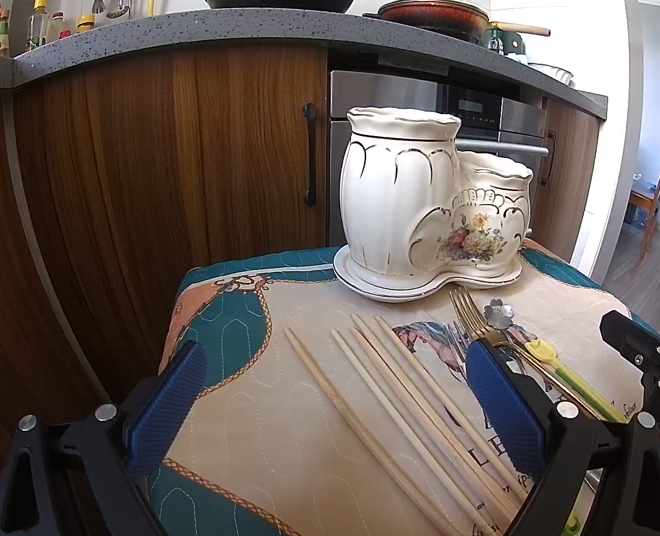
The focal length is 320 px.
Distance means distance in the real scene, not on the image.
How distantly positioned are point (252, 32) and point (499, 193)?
0.34 meters

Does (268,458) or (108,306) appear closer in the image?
(268,458)

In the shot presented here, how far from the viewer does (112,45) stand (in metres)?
0.25

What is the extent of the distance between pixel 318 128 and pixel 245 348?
34.4 centimetres

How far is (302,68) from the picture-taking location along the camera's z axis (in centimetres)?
38.6

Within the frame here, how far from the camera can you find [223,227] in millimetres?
453

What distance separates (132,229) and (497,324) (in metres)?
0.46

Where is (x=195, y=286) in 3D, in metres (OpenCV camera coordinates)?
(-0.127, 0.018, 0.287)

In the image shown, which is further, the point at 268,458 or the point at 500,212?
the point at 500,212

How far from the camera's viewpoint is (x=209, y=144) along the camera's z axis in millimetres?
389

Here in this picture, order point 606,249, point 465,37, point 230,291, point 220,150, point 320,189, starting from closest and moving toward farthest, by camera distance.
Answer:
1. point 230,291
2. point 220,150
3. point 320,189
4. point 465,37
5. point 606,249

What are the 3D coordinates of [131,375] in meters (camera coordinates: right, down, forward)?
(-0.368, 0.204, 0.495)

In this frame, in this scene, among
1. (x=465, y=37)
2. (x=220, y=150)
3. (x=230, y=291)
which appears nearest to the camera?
(x=230, y=291)

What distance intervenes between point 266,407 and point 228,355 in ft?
0.17

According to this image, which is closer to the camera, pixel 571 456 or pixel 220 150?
pixel 571 456

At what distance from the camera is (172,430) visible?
3.05 inches

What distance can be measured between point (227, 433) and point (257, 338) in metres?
0.08

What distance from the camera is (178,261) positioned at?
0.45m

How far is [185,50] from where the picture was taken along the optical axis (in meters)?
0.31

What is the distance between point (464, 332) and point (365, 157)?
153 millimetres

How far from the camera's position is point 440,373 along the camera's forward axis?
7.90 inches

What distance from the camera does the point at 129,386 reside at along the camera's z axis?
0.50 meters

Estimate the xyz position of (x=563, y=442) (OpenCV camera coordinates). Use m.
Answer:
(0.053, 0.040, 0.051)
